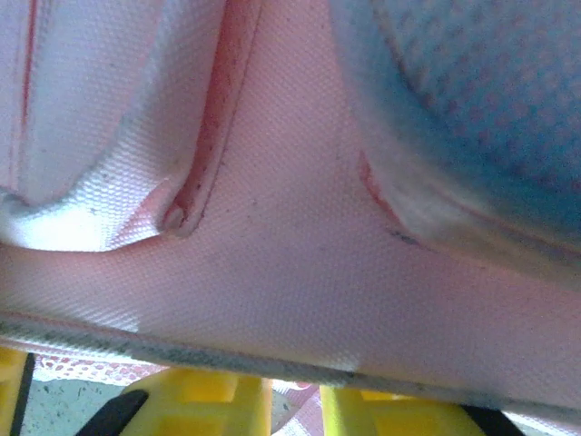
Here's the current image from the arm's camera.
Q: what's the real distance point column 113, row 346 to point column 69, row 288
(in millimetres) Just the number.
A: 13
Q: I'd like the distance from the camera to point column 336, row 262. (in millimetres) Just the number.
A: 63
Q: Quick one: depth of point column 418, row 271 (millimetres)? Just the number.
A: 62
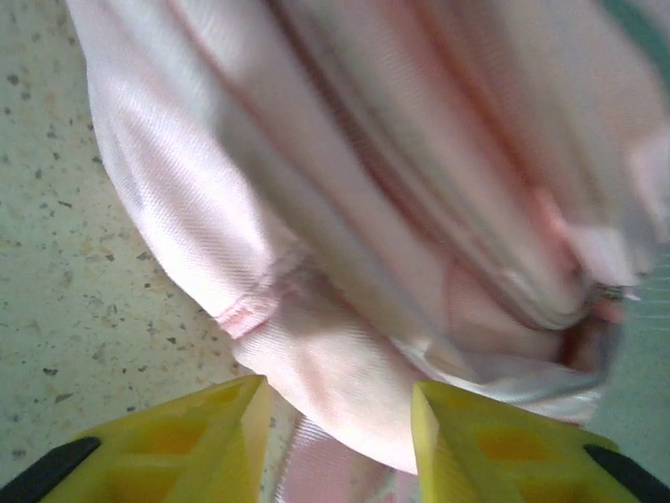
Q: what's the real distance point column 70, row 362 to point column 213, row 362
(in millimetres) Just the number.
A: 39
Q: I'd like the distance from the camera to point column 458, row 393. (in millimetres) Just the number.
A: 81
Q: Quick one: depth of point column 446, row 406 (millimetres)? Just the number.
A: 76
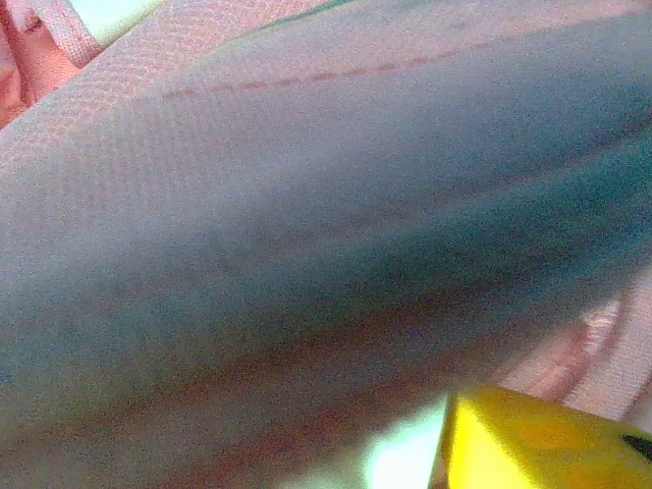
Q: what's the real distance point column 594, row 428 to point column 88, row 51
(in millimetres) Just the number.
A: 165
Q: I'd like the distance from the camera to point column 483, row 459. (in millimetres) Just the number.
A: 68
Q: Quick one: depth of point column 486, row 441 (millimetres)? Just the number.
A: 67
